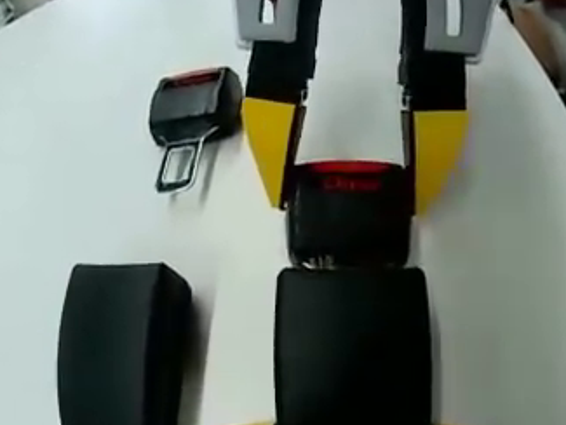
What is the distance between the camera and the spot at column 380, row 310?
It's roughly 10.7 cm from the lens.
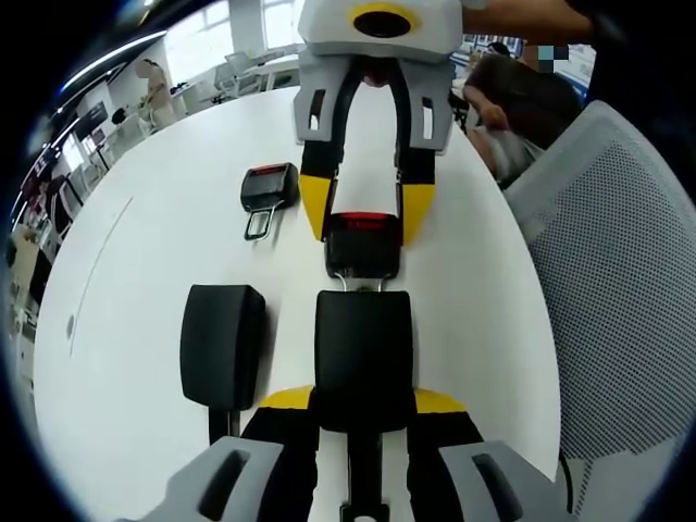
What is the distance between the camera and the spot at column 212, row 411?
It's roughly 10.3 cm from the lens.
